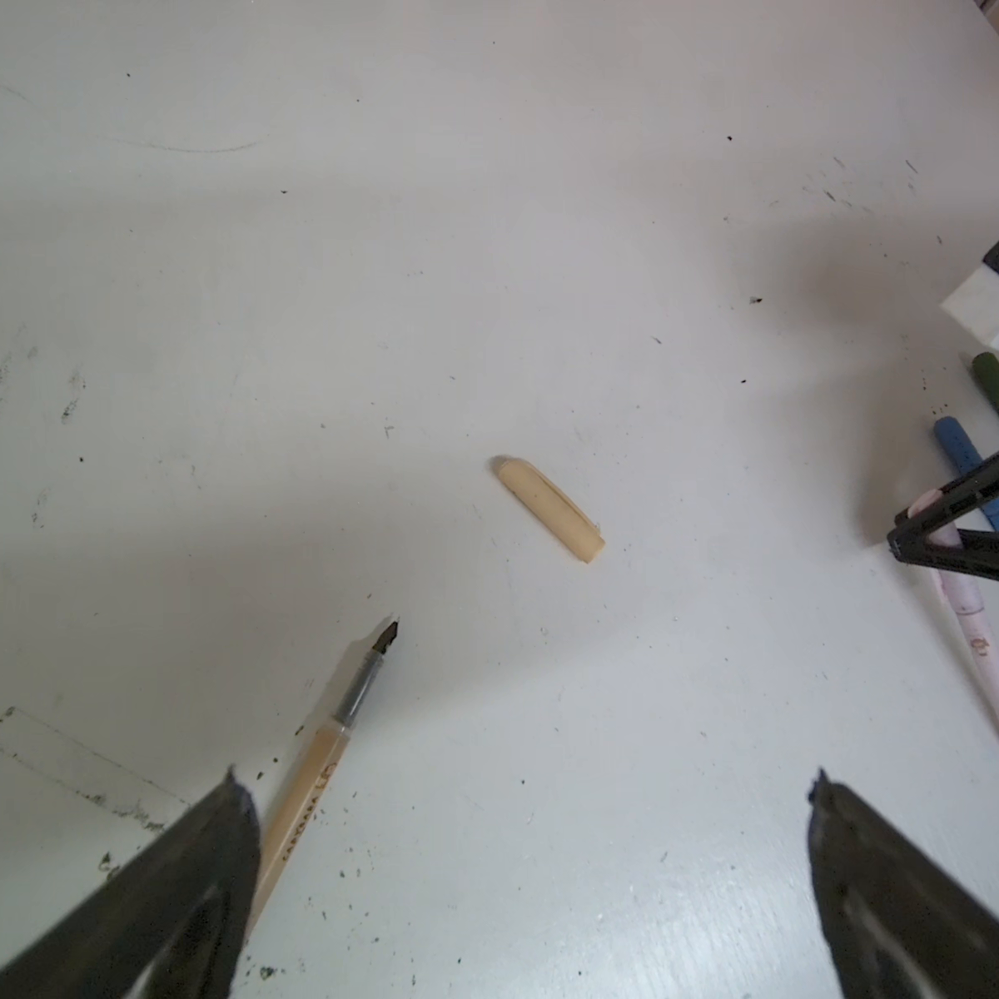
Which edge of the image, right or left, should be trimmed inward to remove the tan pen at pixel [316, 764] while keeping the pale pink pen at pixel [961, 591]?
left

Suppose you stand behind the camera facing the same way. Which shoulder, left or right, is the pale pink pen at pixel [961, 591] farther from?
left

